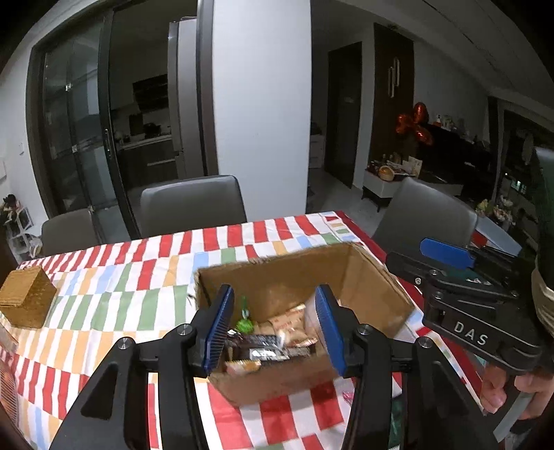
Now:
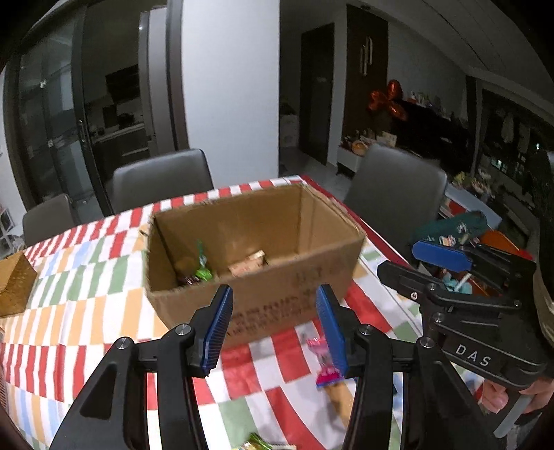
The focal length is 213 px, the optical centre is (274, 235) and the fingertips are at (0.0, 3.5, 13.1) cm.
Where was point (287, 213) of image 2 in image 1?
[333, 270]
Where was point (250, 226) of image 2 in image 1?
[294, 281]
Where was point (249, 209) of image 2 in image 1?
[296, 266]
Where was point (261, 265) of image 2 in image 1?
[303, 319]
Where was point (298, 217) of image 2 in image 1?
[343, 274]
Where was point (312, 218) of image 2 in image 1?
[358, 278]
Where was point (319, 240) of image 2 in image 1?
[363, 299]
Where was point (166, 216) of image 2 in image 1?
[211, 273]
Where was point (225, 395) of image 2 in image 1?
[263, 441]
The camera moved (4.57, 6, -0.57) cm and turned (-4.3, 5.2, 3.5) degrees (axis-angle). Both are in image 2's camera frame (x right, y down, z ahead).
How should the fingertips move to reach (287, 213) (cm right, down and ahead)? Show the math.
Same point in image 1: (333, 270)
Lens distortion: small
Without the rotation = (333, 270) rotated by (4.3, -5.2, -3.5) degrees = (314, 250)
Disparity in y = 250 - 213 = 37 px
Pixels from centre = 250 - 235 = 15 px
Depth = (focal length × move down - pixels from centre × move ahead) / disparity = (213 × 6 - 15 × (-0.57)) / 37 = (1278 - (-8.55)) / 37 = 1286.55 / 37 = 34.8 cm
Right of the camera = (x - centre x) × depth / focal length = (287 - 274) × 34.8 / 213 = 2.1 cm
Down from the camera = (y - centre y) × depth / focal length = (213 - 235) × 34.8 / 213 = -3.6 cm
From the fingertips = (right, down, depth) - fingertips = (2.1, -3.6, 34.8) - (0.0, 3.5, 13.1) = (2.1, -7.1, 21.7) cm
Between the fingers? no
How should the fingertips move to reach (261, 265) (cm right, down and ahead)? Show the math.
Same point in image 1: (303, 319)
Lens distortion: too large to triangulate
Depth ≈ 34.3 cm
Right of the camera = (x - centre x) × depth / focal length = (261 - 274) × 34.3 / 213 = -2.1 cm
Down from the camera = (y - centre y) × depth / focal length = (265 - 235) × 34.3 / 213 = 4.8 cm
From the fingertips = (right, down, depth) - fingertips = (-2.1, 4.8, 34.3) - (0.0, 3.5, 13.1) = (-2.1, 1.3, 21.2) cm
Between the fingers? no
